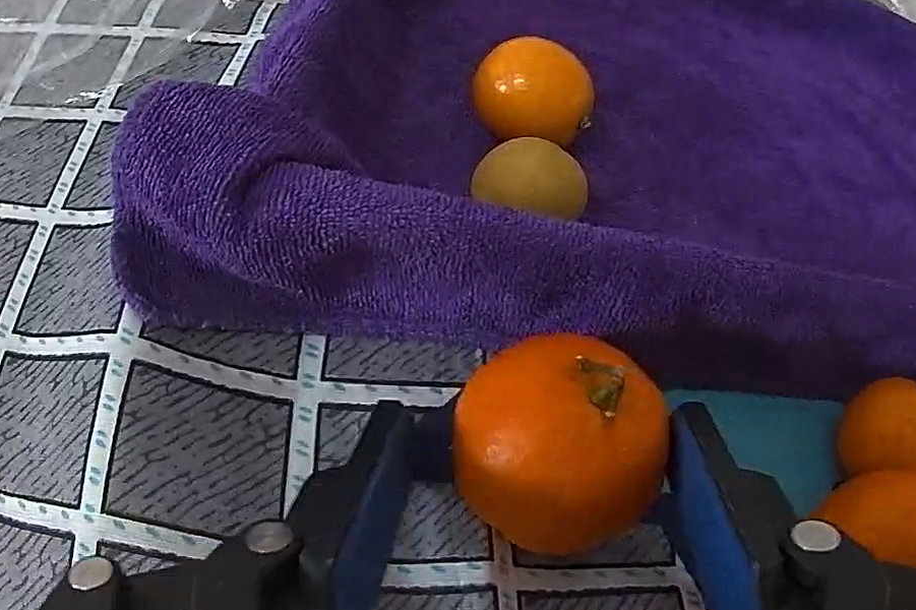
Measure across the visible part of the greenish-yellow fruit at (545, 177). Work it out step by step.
True size ≈ 2.7 cm
Opposite edges: (478, 163), (587, 187)
Size in the image = sqrt((587 - 478)^2 + (187 - 163)^2) = 112 px
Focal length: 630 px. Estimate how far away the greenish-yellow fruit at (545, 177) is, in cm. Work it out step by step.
Distance = focal length * true size / size in the image = 630 * 2.7 / 112 = 15.2 cm
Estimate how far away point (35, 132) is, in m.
0.145
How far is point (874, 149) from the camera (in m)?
0.240
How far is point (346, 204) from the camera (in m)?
0.113
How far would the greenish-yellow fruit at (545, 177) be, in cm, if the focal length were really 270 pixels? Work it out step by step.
Distance = focal length * true size / size in the image = 270 * 2.7 / 112 = 6.5 cm
